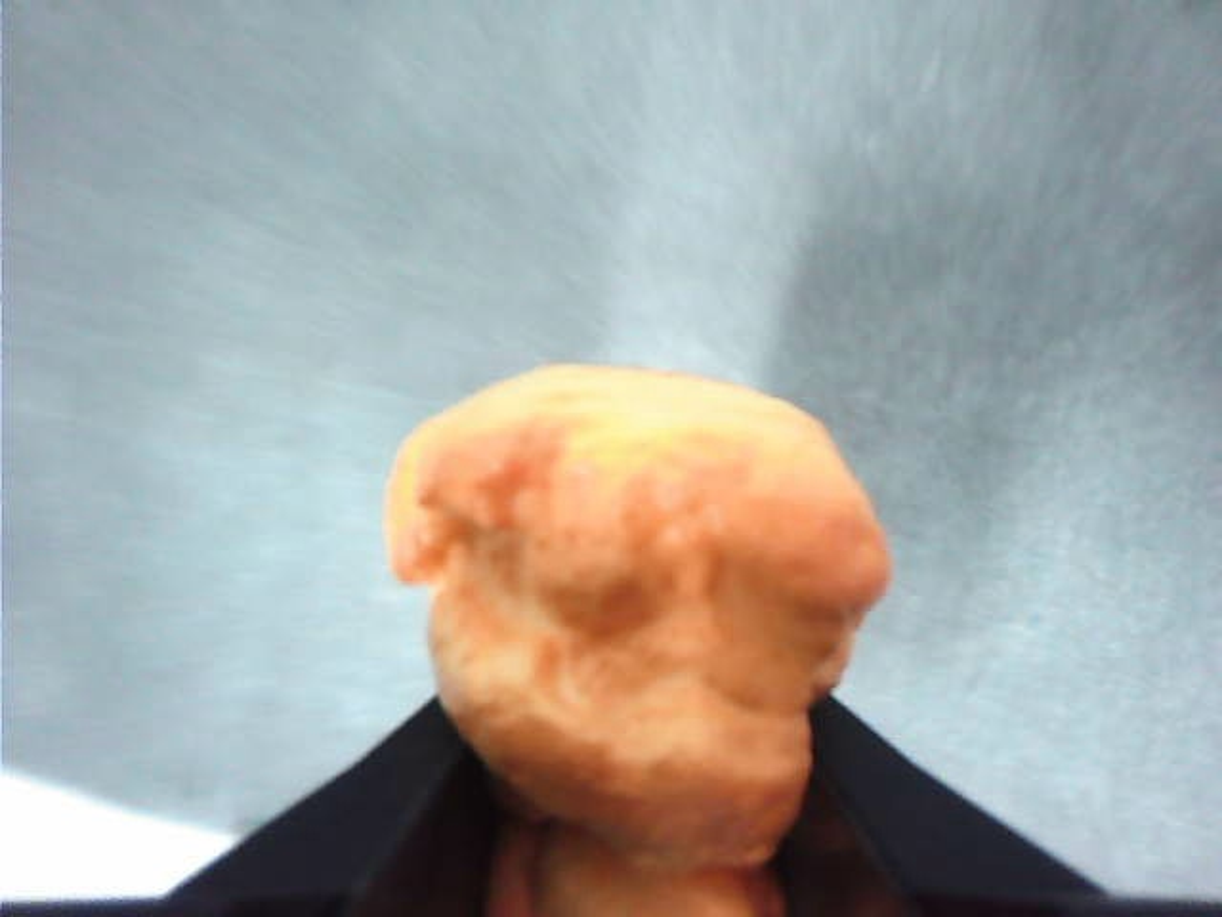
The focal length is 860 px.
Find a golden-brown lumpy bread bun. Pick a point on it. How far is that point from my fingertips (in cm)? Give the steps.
Where the fingertips would meet: pixel (633, 662), depth: about 12.3 cm
Golden-brown lumpy bread bun: pixel (652, 549), depth: about 7.4 cm
Ahead = object depth - fingertip depth = 7.4 - 12.3 = -4.9 cm
Right of the fingertips: about 0.1 cm
Down from the fingertips: about -2.2 cm
Straight-line distance = sqrt(ahead^2 + right^2 + down^2) = sqrt((-4.9)^2 + 0.1^2 + (-2.2)^2) = 5.4 cm
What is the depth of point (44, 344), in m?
0.26
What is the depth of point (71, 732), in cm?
26.9
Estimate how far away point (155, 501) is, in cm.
25.5
